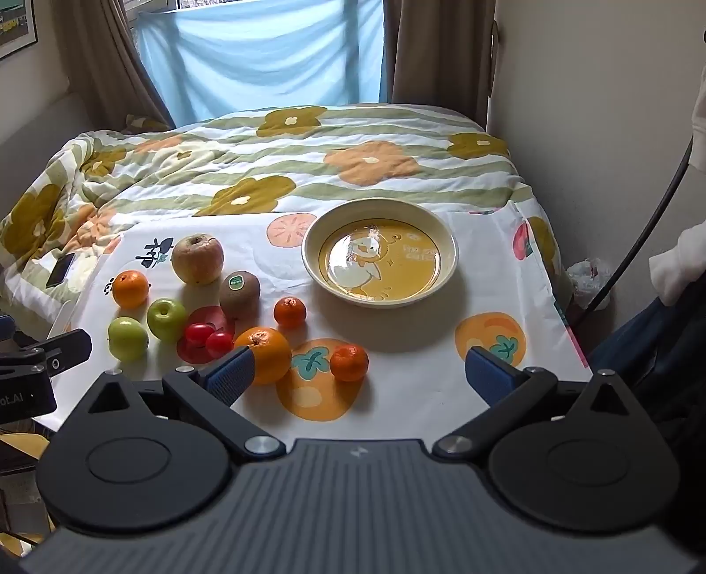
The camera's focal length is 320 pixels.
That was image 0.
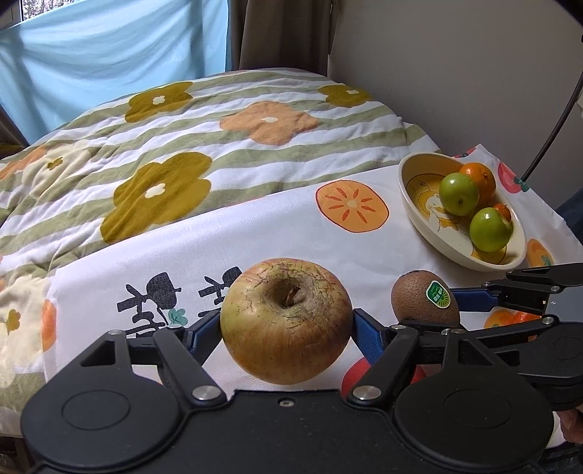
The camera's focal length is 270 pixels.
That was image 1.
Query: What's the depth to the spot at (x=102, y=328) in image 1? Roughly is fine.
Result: About 190 mm
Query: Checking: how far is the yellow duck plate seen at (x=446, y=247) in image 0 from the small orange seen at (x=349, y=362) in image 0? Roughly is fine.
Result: About 210 mm
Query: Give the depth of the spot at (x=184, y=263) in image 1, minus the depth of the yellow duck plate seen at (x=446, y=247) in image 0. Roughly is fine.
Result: -190 mm
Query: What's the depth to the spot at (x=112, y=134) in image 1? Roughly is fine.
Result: About 709 mm
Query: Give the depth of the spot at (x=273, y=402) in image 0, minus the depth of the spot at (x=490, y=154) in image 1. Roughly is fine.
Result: -77 mm
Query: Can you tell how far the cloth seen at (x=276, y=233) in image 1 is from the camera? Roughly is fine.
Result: About 266 mm
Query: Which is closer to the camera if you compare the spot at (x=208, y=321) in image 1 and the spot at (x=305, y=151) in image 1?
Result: The spot at (x=208, y=321) in image 1
